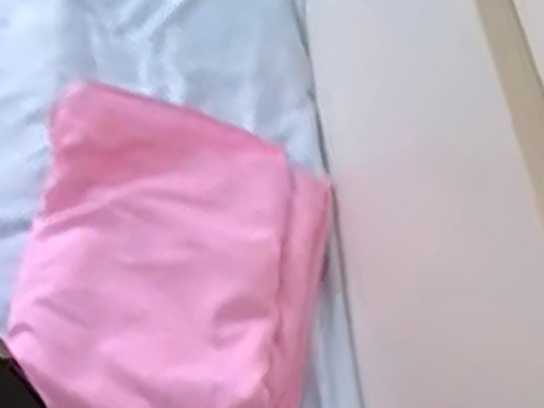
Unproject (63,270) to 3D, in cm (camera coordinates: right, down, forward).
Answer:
(-22.3, 7.2, 103.4)

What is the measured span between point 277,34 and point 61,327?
0.527 meters

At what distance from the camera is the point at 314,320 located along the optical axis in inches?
39.56

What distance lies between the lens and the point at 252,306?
3.261 ft

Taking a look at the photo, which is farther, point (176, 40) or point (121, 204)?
point (176, 40)

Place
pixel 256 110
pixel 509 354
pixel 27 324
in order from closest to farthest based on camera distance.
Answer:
1. pixel 509 354
2. pixel 27 324
3. pixel 256 110

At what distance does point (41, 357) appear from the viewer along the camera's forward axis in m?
0.983

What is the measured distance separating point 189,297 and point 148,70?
1.470 feet

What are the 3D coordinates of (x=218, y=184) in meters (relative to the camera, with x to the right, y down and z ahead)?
(-0.060, -0.022, 1.072)

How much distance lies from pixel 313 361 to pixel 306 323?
0.139 ft

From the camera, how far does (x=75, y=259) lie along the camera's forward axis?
40.79 inches

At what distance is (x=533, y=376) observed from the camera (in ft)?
2.764

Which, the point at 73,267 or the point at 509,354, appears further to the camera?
the point at 73,267

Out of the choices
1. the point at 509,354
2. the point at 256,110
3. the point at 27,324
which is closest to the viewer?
the point at 509,354

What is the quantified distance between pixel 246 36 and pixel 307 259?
0.406 m

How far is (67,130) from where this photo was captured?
3.637 ft

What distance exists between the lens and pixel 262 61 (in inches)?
50.55

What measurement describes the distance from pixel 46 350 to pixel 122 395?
4.58 inches

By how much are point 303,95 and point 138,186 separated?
29.0 cm

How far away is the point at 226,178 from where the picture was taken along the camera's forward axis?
3.517ft

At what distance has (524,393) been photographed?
842mm

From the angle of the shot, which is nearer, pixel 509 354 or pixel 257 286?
pixel 509 354

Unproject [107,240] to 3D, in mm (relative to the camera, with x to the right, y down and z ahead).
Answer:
(-177, 40, 1038)
